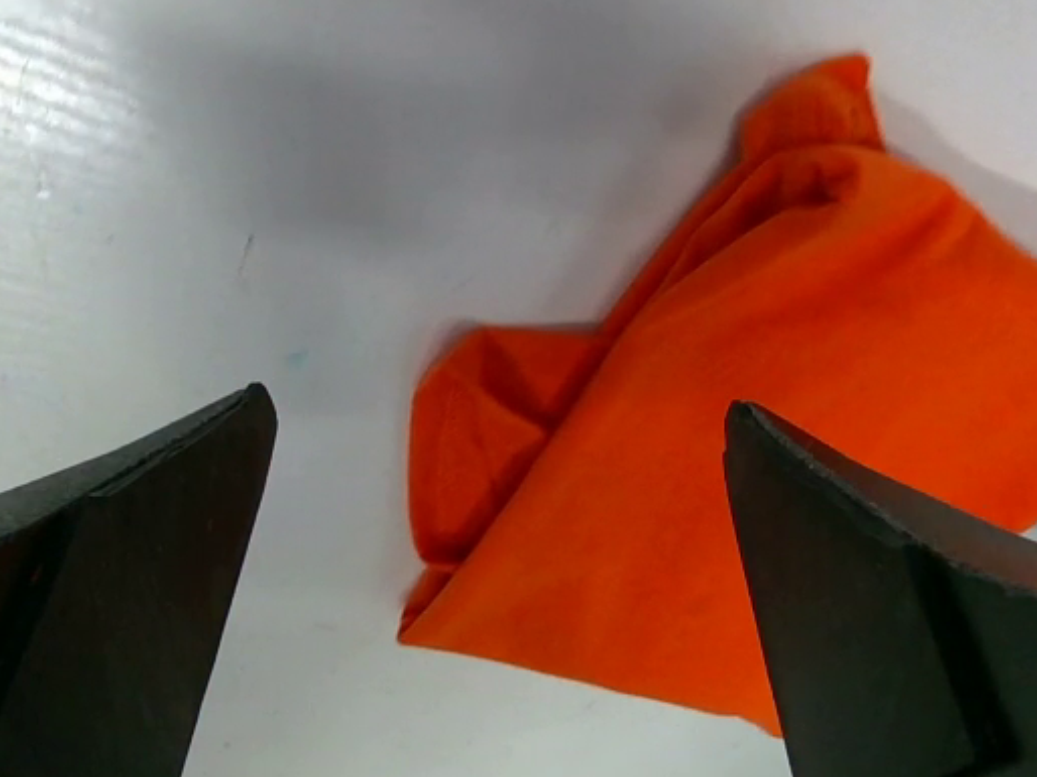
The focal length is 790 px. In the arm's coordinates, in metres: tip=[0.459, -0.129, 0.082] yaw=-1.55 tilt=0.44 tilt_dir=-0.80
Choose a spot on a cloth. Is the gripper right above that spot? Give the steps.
Cloth: pixel (834, 289)
Going straight down, the gripper lands at: (421, 249)
Error right in the image ≈ 0.111 m
Error up in the image ≈ -0.017 m
Image right, in the arm's axes = (cos(yaw), sin(yaw)) = (cos(-1.55), sin(-1.55)) = (0.021, -1.000)
Image up, in the arm's axes = (-sin(yaw), cos(yaw)) = (1.000, 0.021)
Move = error right × image right + error up × image up = 0.111 × (0.021, -1.000) + (-0.017) × (1.000, 0.021) = (-0.015, -0.111) m
Goal = tip + move = (0.459, -0.129) + (-0.015, -0.111) = (0.444, -0.240) m
Distance to move = √((-0.015)² + (-0.111)²) = 0.112 m
Lined up (within 0.02 m)? 0.112 ≥ 0.02, so no
